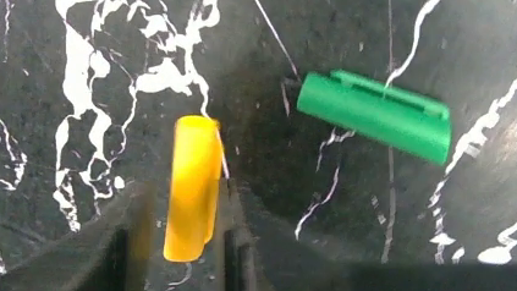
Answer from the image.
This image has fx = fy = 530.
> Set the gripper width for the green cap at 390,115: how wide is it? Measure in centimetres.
1.5 centimeters
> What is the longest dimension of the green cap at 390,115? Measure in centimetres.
4.0 centimeters
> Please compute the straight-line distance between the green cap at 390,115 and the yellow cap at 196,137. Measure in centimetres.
5.1 centimeters
